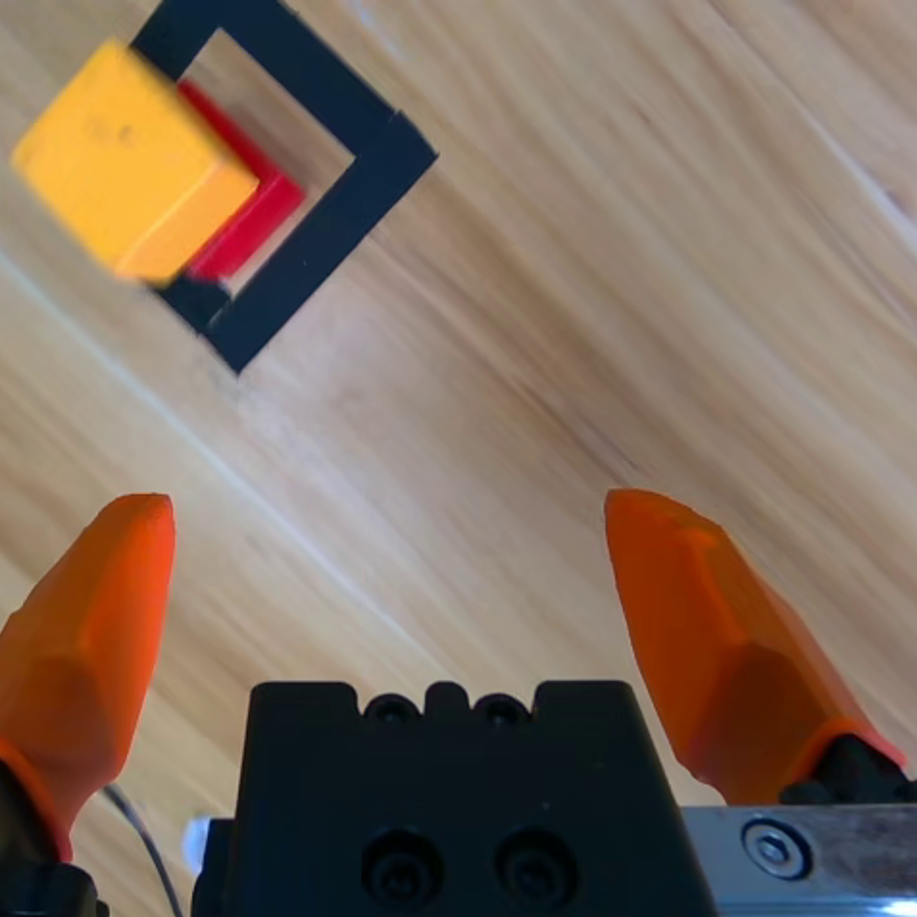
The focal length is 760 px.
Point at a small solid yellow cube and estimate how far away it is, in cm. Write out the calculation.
Position in the image: (120, 154)
Endpoints: (71, 231), (189, 107)
Size in the image = √((189 − 71)² + (231 − 107)²) = 171 px
Real size ≈ 4.3 cm
Distance = focal length × real size / size in the image = 760 × 4.3 / 171 = 19.1 cm
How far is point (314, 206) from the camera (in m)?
0.26
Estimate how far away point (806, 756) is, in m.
0.09
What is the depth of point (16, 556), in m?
0.30
